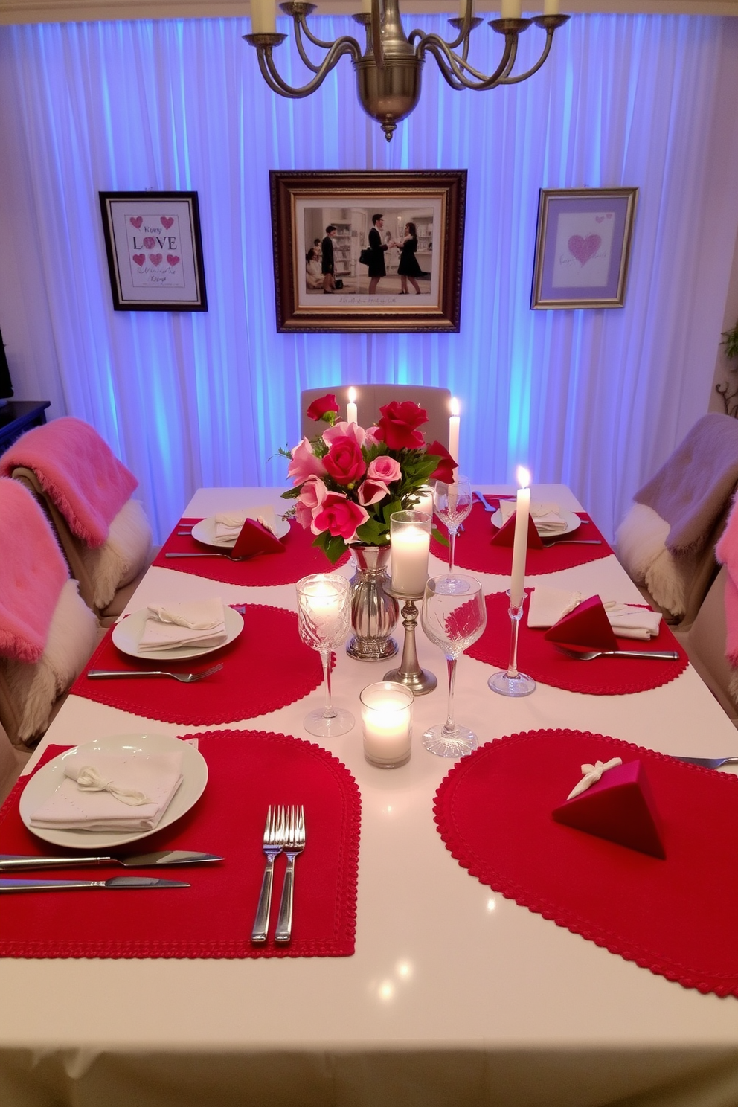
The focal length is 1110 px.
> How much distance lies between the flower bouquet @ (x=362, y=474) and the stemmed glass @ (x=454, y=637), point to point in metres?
0.27 m
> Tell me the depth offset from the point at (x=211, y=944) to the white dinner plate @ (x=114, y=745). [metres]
0.26 m
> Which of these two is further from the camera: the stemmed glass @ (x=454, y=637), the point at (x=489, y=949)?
the stemmed glass @ (x=454, y=637)
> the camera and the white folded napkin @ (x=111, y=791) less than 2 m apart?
yes
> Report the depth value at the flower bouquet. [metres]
1.54 m
